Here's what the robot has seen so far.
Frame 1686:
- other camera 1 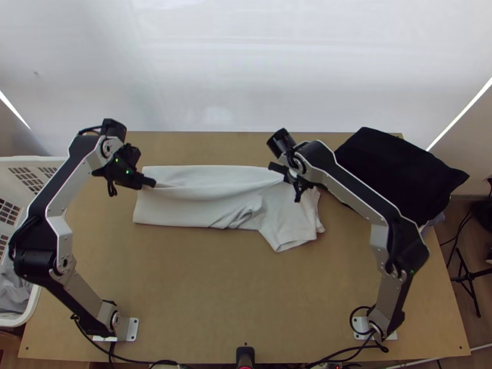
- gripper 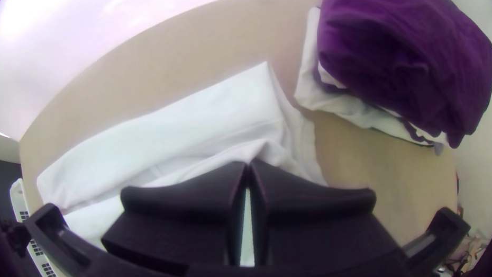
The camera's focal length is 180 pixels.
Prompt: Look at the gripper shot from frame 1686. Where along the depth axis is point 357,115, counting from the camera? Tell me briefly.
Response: Roughly 7.8 inches from the viewpoint.

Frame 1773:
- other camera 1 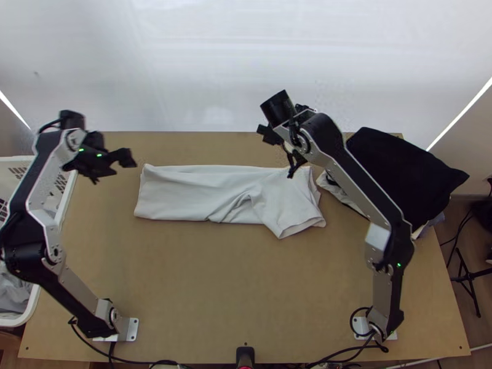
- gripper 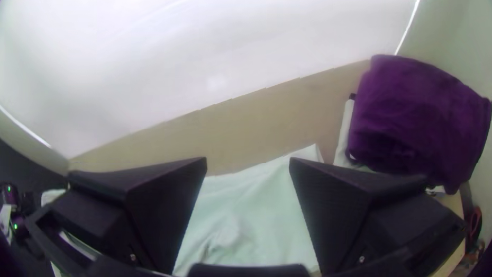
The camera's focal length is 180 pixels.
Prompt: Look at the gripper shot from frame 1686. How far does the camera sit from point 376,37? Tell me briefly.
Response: Roughly 3.8 inches.

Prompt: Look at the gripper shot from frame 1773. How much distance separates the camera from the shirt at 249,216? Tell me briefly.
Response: Looks like 12.7 inches.

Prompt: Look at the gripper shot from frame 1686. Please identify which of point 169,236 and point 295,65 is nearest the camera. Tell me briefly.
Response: Point 169,236, I think.

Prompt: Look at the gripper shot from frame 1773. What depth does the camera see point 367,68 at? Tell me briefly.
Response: 15.5 inches from the camera.

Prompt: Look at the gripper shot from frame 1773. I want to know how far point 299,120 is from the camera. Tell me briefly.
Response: It's about 14.9 inches away.

